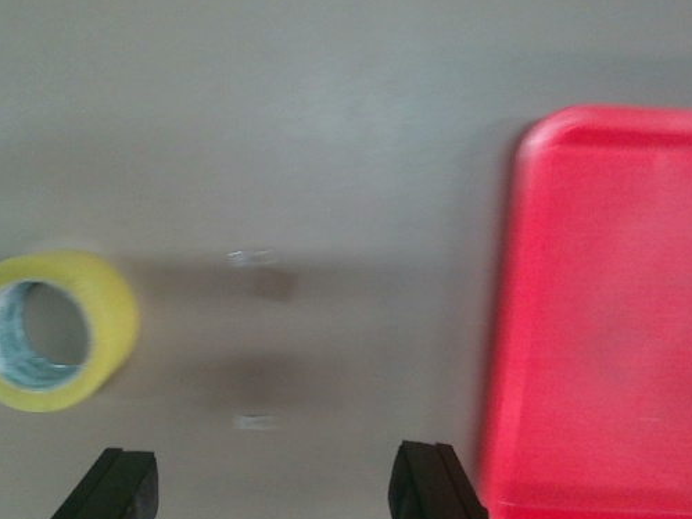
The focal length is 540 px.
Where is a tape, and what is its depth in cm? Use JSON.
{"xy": [21, 378], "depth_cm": 37.8}
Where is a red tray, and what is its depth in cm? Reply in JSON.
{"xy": [619, 440], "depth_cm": 41.7}
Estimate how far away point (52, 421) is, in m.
0.423
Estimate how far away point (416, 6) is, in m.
0.363
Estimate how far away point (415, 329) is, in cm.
40.4
